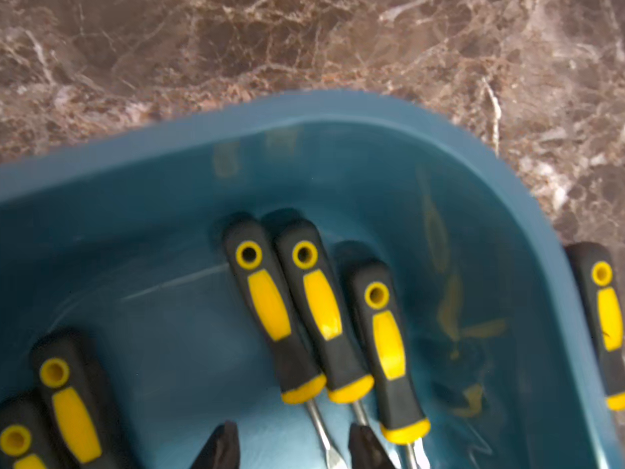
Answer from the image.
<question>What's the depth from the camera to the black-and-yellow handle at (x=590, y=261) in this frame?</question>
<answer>The z-distance from the camera to the black-and-yellow handle at (x=590, y=261) is 12.8 cm.</answer>
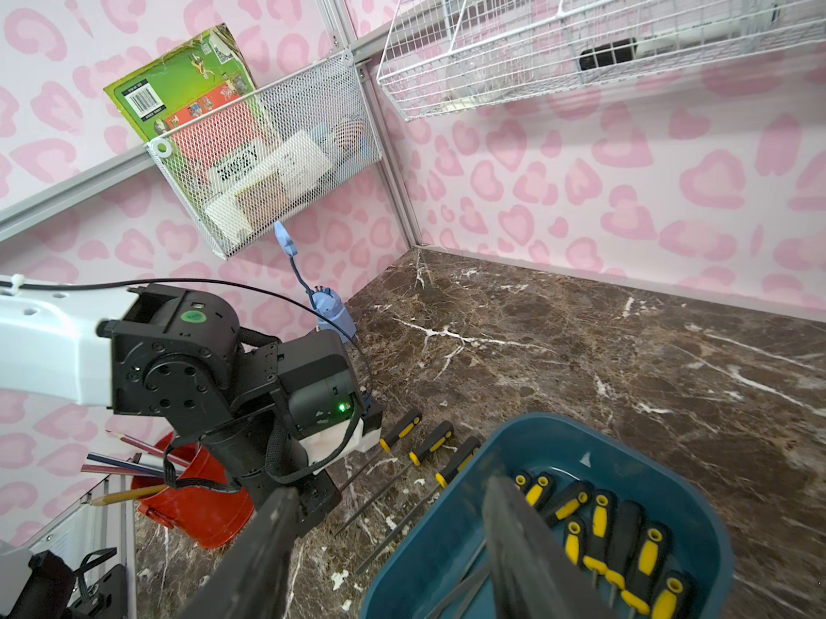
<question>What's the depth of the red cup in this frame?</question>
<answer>The z-distance from the camera to the red cup is 41.1 cm.</answer>
